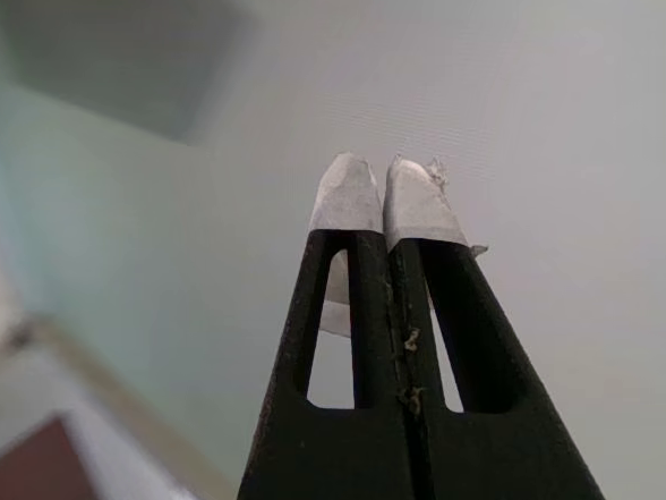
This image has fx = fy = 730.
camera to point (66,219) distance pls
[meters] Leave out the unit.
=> 0.524
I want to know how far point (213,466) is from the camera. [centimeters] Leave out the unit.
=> 52.1
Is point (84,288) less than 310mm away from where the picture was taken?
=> nope
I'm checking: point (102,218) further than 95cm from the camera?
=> nope
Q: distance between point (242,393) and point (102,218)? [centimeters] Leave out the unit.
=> 14.7
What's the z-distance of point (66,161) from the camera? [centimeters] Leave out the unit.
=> 48.2
